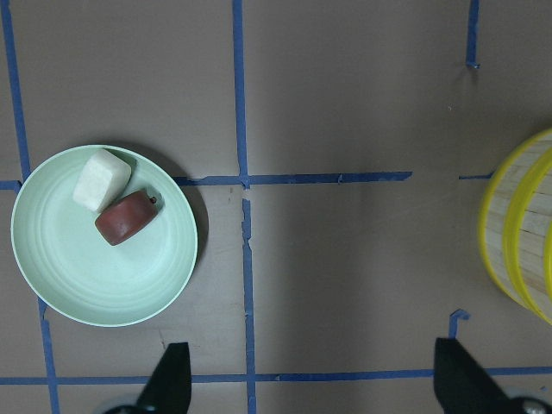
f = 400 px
Suppose the photo fades out column by column, beginning on the right. Is the white bun at pixel 100,178 gone before the middle of the picture?
no
If the camera pans steadily, which direction, left or right, makes the white bun at pixel 100,178 drop out of view soonest?
right
If the camera swivels sideways, in which direction, right or left, is the reddish-brown bun at pixel 126,218 lost before it is ever centred?
right
